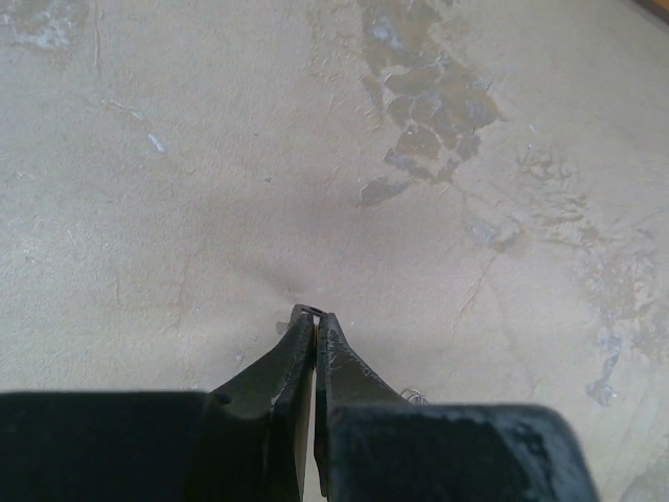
Input: How far does the camera sit from the surface at column 358, row 283, in mm?
Output: 228 millimetres
Input: Distance, the surface at column 315, row 217 to the surface at column 5, row 176, in mm?
Output: 134 millimetres
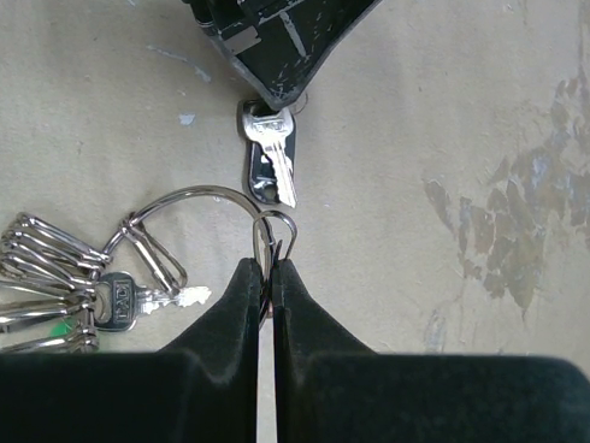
Input: How far does the camera sit from the surface at column 9, row 152, in mm?
Output: 175 millimetres
Input: Distance, the surface at column 9, row 152 to the surface at column 161, row 151, in mm?
Output: 59 millimetres
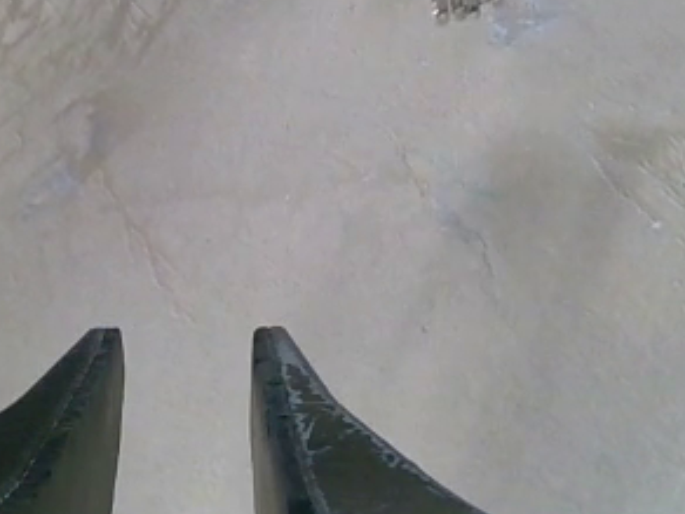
Input: How far does the camera sit from the surface at column 238, row 5, in mm?
Output: 322 millimetres
Input: Distance, the surface at column 618, row 233 to the surface at column 639, row 57, in mm?
Output: 64 millimetres
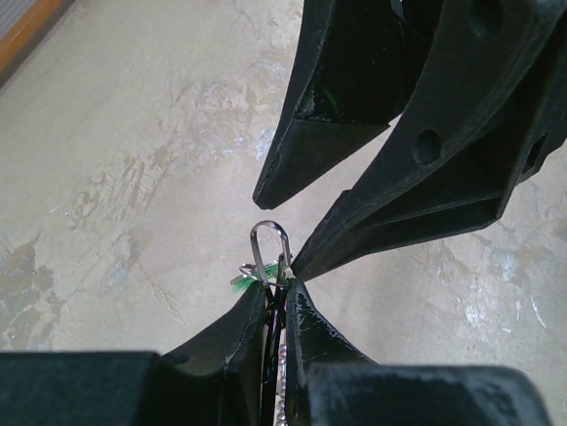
Input: How far does the camera sit from the surface at column 533, row 355, in mm?
Output: 235 millimetres
Input: Distance, the surface at column 74, row 163 to the surface at column 533, row 355, in mm?
Output: 377 millimetres
